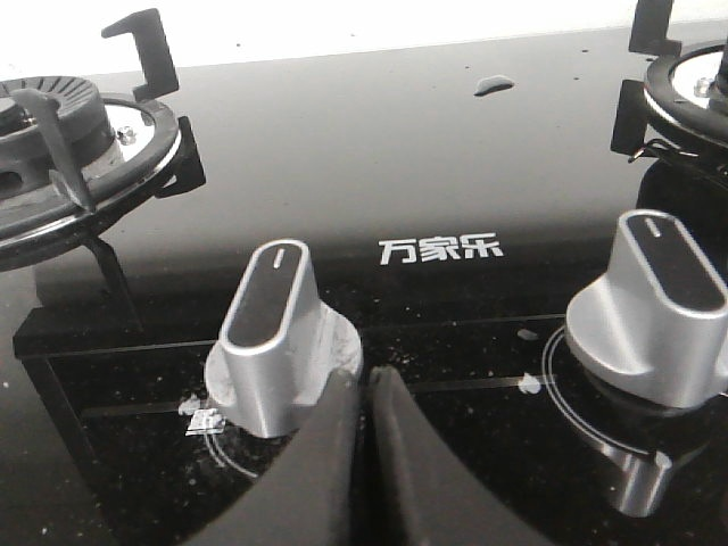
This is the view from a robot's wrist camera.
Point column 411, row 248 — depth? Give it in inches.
Approx. 8.9 inches.

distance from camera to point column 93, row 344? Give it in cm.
Approx. 19.5 centimeters.

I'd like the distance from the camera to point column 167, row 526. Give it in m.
Approx. 0.139 meters.

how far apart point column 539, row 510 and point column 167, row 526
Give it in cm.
Approx. 9.0 centimeters.

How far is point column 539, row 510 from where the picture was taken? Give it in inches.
Approx. 5.3 inches.

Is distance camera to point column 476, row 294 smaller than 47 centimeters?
Yes.

